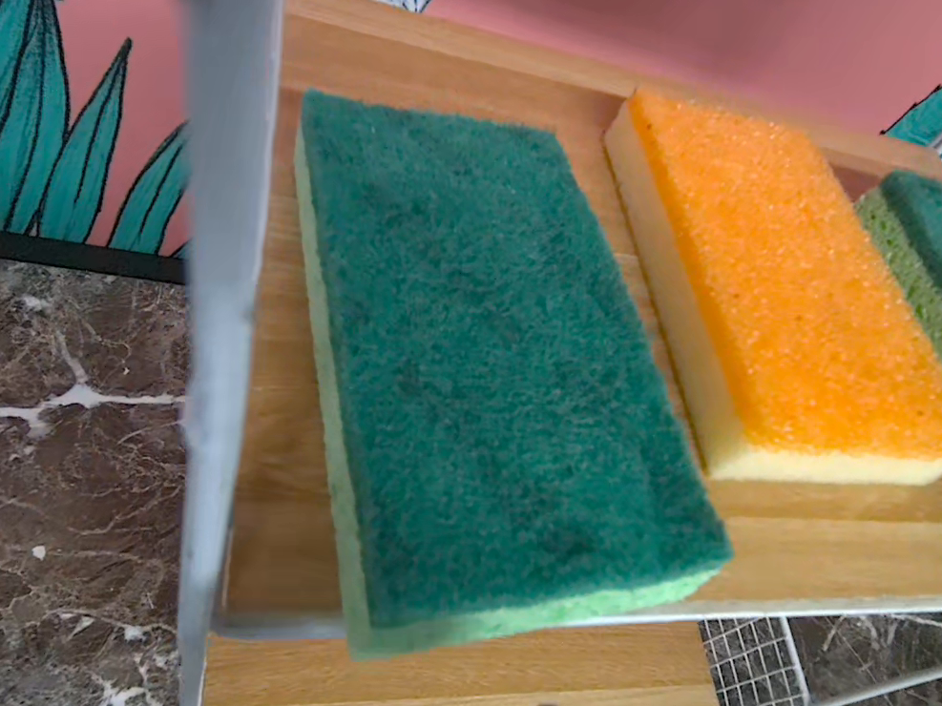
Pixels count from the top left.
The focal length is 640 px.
> With the origin at the green sponge at pixel 517,492 and x increasing to the right in the image, is the shelved orange sponge at pixel 823,397's x coordinate positive or negative?
Positive
> Suppose the shelved orange sponge at pixel 823,397 slid a tiny bit right within the picture. Would its on-screen distance from the green sponge at pixel 517,492 grow?
Yes
